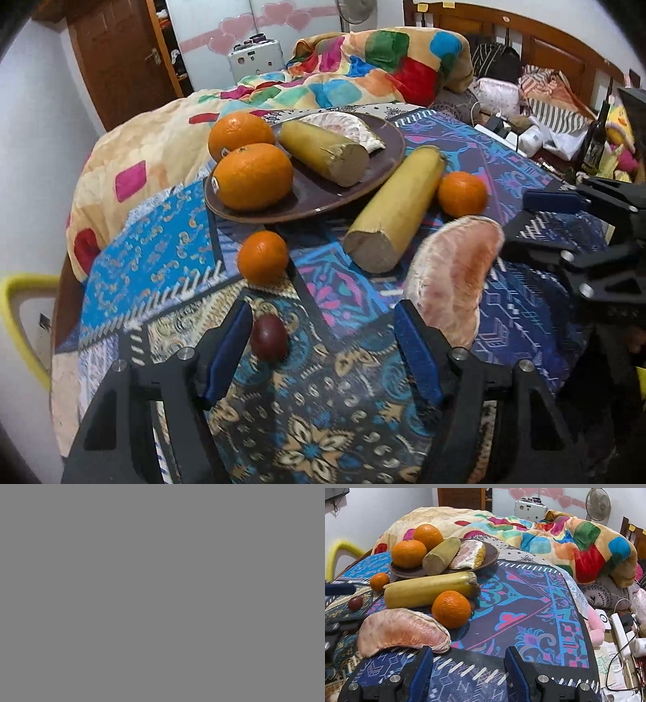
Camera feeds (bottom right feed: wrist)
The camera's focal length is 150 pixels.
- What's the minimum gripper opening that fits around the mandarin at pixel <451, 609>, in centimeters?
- 3.6 centimeters or so.
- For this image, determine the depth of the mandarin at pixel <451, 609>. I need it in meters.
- It's 0.130 meters away.
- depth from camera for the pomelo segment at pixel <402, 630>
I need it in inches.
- The depth is 4.9 inches.
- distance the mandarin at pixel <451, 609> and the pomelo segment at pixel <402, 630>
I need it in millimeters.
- approx 48 millimeters
